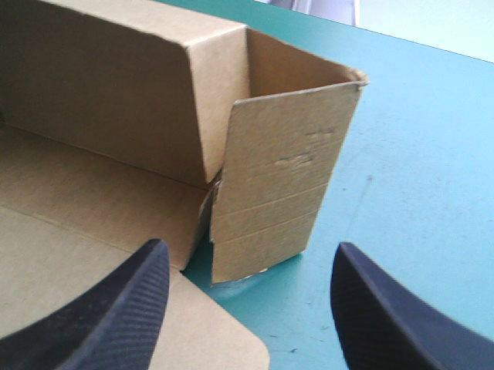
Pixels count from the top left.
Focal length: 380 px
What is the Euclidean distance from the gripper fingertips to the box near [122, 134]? Right now, the box is 30.1 centimetres from the gripper tips.
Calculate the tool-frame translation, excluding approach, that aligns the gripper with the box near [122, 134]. The alignment correction needed for the box near [122, 134] in the gripper frame is 12.8 centimetres to the left and 3.3 centimetres down.
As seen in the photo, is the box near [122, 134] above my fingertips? Yes.
